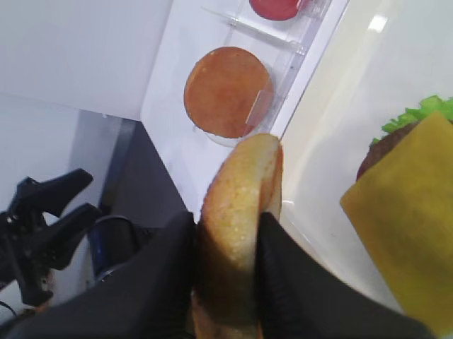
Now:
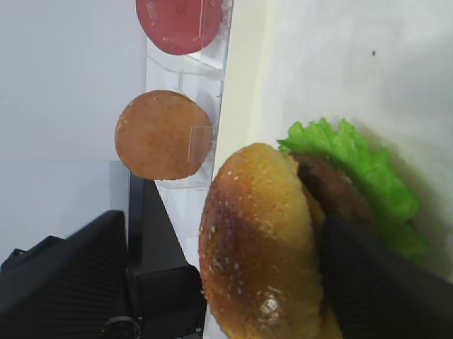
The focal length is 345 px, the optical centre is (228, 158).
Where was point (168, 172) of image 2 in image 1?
[224, 129]
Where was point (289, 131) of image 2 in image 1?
[421, 103]
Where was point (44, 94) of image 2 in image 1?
[56, 28]
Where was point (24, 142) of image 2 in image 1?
[21, 73]
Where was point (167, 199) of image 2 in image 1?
[175, 159]
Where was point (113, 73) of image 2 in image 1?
[131, 24]
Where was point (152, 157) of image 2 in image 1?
[215, 111]
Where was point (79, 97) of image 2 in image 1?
[91, 40]
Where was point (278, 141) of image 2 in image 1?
[406, 110]
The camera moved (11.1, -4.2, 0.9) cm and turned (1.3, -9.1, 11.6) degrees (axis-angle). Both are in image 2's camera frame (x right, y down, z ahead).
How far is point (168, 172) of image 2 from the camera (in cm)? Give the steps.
In image 1: (224, 129)
Lens distortion: small
With the camera's turn undone = (224, 129) rotated by (-1.3, 9.1, -11.6) degrees = (274, 132)
Disparity in x = 274 - 168 = 106 px
Pixels from centre = 274 - 228 = 46 px
Depth = (focal length × move right - pixels from centre × move ahead) / disparity = (345 × 11.1 - 46 × 0.9) / 106 = (3829.5 - 41.4) / 106 = 3788.1 / 106 = 35.7 cm
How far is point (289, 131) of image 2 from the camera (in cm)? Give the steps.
In image 1: (421, 103)
Lens distortion: small
With the camera's turn undone = (421, 103) rotated by (-1.3, 9.1, -11.6) degrees = (482, 58)
Disparity in x = 482 - 289 = 193 px
Pixels from centre = 482 - 228 = 254 px
Depth = (focal length × move right - pixels from centre × move ahead) / disparity = (345 × 11.1 - 254 × 0.9) / 193 = (3829.5 - 228.6) / 193 = 3600.9 / 193 = 18.7 cm
